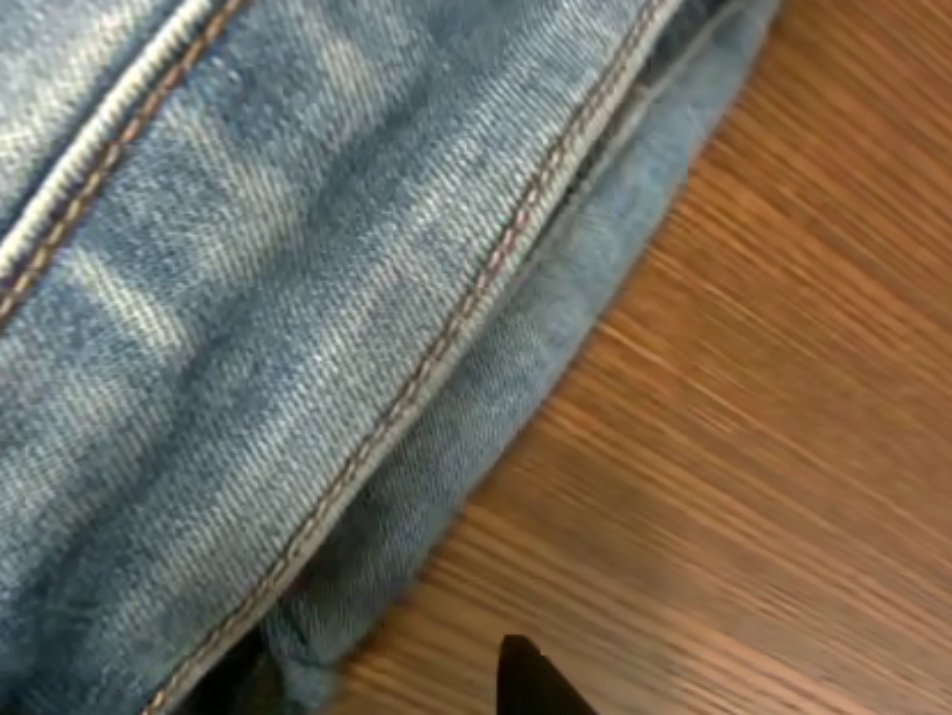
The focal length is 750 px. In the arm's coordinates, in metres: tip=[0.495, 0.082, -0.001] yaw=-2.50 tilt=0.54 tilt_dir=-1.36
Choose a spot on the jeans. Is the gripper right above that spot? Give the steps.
Jeans: pixel (146, 265)
Where the gripper would land: (367, 645)
Gap right in the picture ~ -0.028 m
Gap up in the picture ~ 0.043 m
Picture right, in the arm's axes = (cos(yaw), sin(yaw)) = (cos(-2.50), sin(-2.50)) = (-0.801, -0.598)
Picture up, in the arm's axes = (-sin(yaw), cos(yaw)) = (0.598, -0.801)
Move = gap right * picture right + gap up * picture up = -0.028 * (-0.801, -0.598) + 0.043 * (0.598, -0.801) = (0.048, -0.018) m
Goal = tip + move = (0.495, 0.082) + (0.048, -0.018) = (0.543, 0.064) m
Length of the move = sqrt(0.048**2 + (-0.018)**2) = 0.051 m
Lined up (within 0.02 m)? 0.051 >= 0.02, so no
